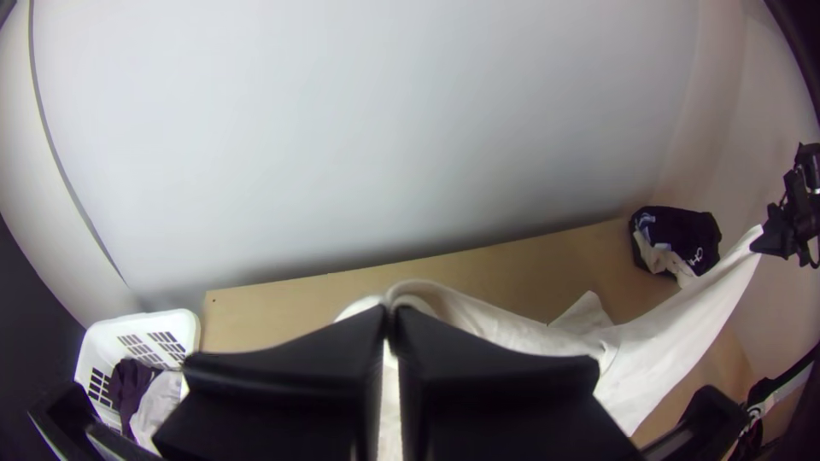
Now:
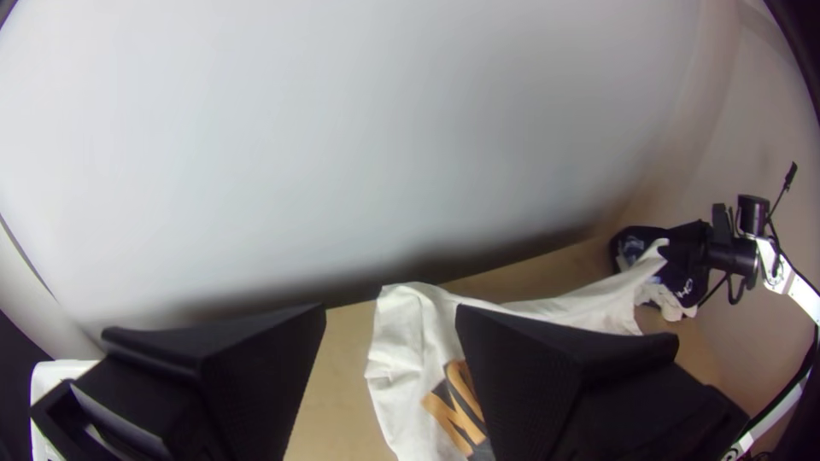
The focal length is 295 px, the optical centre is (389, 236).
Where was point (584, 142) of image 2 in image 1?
[598, 134]
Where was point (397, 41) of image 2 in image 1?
[444, 53]
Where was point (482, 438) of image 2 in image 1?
hidden
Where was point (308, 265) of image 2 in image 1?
[372, 234]
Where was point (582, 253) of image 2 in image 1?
[603, 230]
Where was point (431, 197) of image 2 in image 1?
[473, 177]
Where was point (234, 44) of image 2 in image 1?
[327, 51]
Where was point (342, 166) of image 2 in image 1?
[405, 148]
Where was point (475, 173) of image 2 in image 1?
[507, 158]
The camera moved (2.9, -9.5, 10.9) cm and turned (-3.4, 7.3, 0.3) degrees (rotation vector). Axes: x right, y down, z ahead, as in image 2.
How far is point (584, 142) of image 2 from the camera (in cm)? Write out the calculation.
Match in image 1: (598, 134)
Lens distortion: too large to triangulate
Depth ≈ 52.8 cm
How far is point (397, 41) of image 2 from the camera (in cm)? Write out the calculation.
Match in image 1: (444, 53)
Lens distortion: too large to triangulate
Depth ≈ 30.2 cm
